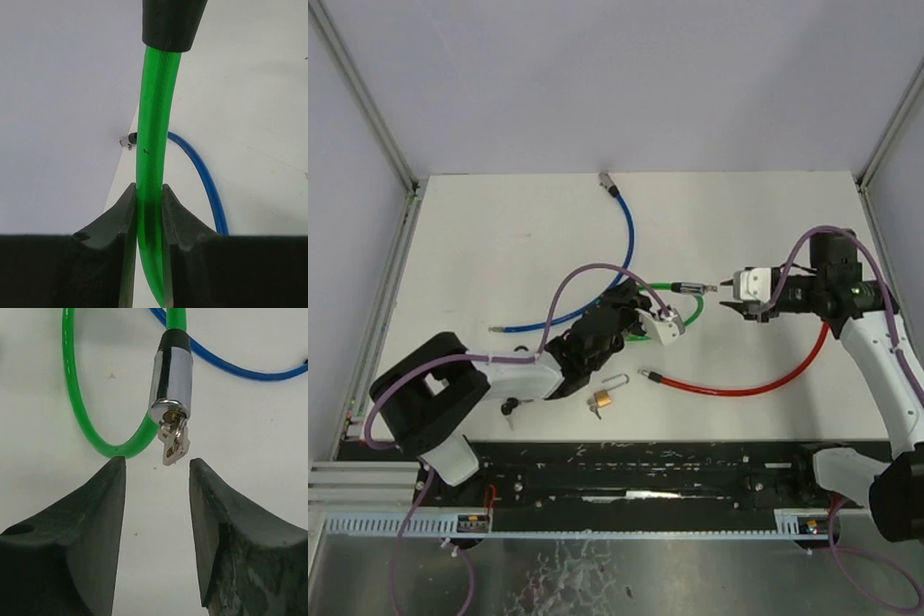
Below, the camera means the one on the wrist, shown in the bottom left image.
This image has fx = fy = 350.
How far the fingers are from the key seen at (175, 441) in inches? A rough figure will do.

1 inch

